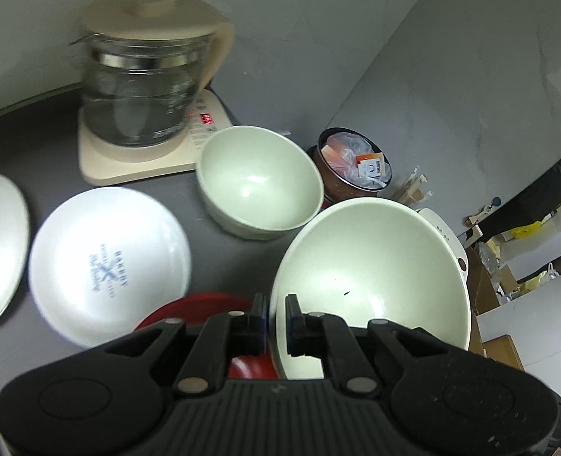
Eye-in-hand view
Give me the depth of the spot at pixel (334, 41). Answer in a sentence. Answer: Its depth is about 58.0 centimetres.
Camera-wise, the spot at pixel (142, 246) or the spot at pixel (402, 67), which is closer? Tell me briefly. Answer: Closer: the spot at pixel (142, 246)
What depth would a depth sensor at the camera report for the spot at pixel (254, 350)? Tell me briefly. Answer: Around 10.0 centimetres.
